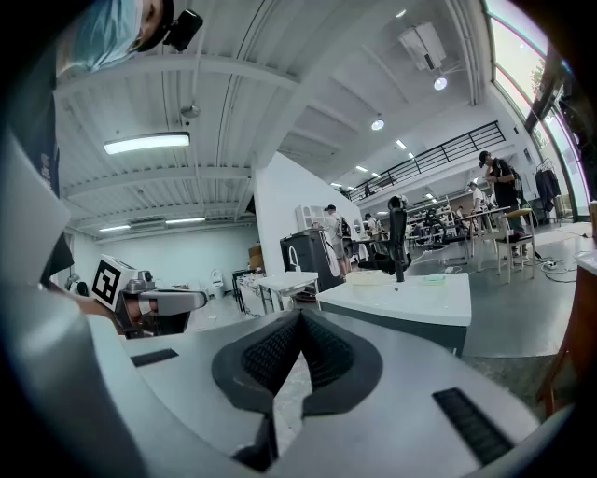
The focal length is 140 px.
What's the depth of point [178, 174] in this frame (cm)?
That's 189.7 centimetres.

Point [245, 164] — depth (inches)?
I'd say 98.6 inches.

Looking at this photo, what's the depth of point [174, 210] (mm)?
About 3141 millimetres from the camera.

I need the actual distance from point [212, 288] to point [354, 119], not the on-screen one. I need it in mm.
I get 8955 millimetres.

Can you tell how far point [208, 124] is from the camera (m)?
Point [208, 124] sits about 1.358 metres away.

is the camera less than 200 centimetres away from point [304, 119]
No

